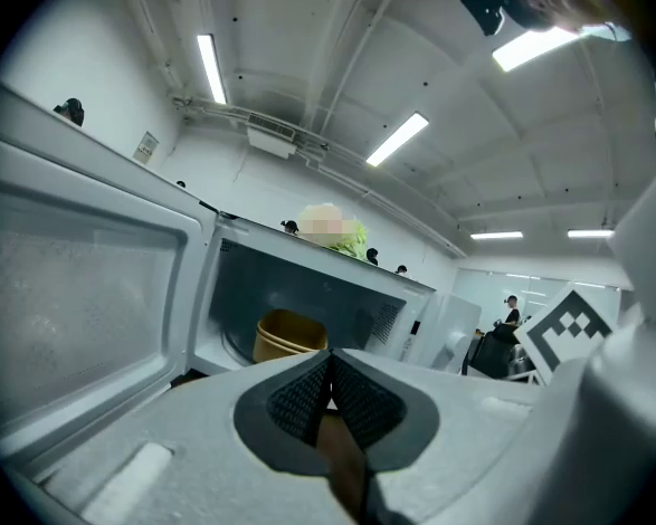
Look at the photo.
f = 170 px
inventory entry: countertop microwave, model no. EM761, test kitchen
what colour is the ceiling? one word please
white

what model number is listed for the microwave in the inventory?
the listed model number is EM761.

distance from camera to pixel (246,267)? Tell me briefly.
About 0.4 meters.

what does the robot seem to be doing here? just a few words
using a microwave

Please determine how far apart pixel (269,118) and pixel (246,267) are. Tell me briefly.
approx 3.3 meters

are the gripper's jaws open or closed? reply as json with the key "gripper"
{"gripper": "closed"}

